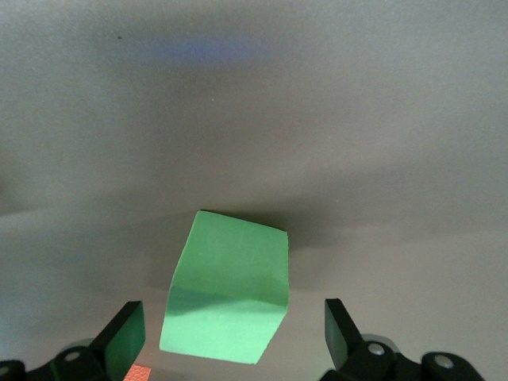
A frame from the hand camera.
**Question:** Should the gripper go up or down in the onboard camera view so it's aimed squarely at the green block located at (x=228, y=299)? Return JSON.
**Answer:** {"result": "up"}

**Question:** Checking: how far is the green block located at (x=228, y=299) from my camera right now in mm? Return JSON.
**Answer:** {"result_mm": 139}

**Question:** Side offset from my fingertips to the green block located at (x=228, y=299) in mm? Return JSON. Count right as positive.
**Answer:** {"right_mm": -2}

